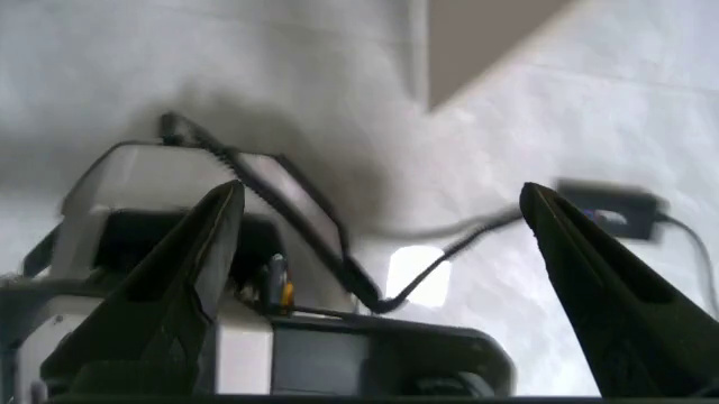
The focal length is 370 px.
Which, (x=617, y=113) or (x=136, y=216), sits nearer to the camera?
(x=136, y=216)

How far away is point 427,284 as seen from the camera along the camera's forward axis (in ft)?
2.568

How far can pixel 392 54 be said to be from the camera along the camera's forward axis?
750mm

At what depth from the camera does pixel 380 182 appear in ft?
2.526

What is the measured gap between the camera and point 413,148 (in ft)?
2.495

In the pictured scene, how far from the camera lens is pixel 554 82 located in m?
0.737

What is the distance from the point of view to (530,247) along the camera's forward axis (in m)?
0.762

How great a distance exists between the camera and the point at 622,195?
701 millimetres

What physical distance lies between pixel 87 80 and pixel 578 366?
1.224 meters

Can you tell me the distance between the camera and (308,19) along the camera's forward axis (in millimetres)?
753

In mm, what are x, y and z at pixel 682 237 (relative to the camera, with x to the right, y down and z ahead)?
(654, 74, 730)

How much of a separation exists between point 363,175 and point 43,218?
0.743m

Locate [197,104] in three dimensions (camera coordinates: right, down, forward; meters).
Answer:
(-0.339, -0.204, 0.778)

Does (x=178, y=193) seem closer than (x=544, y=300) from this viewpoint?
Yes

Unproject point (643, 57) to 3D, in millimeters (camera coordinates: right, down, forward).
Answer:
(572, -286, 725)

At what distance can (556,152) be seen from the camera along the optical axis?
743 millimetres

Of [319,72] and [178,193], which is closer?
[178,193]

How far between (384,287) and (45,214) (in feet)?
2.594

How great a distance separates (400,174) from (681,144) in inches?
22.05

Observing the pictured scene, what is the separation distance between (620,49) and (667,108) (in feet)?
0.490

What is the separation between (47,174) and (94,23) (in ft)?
1.154
